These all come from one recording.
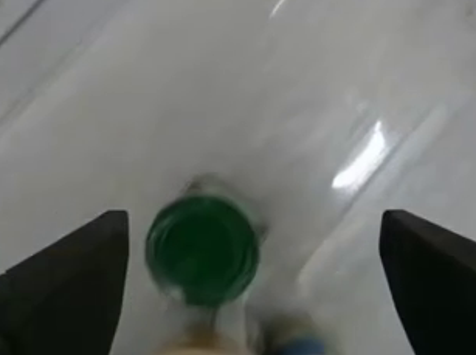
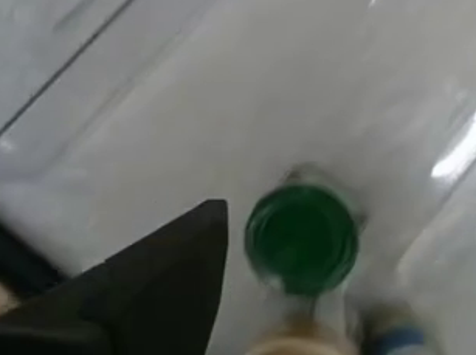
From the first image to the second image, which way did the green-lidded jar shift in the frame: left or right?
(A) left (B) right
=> B
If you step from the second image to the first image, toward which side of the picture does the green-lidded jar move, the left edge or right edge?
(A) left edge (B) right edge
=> A
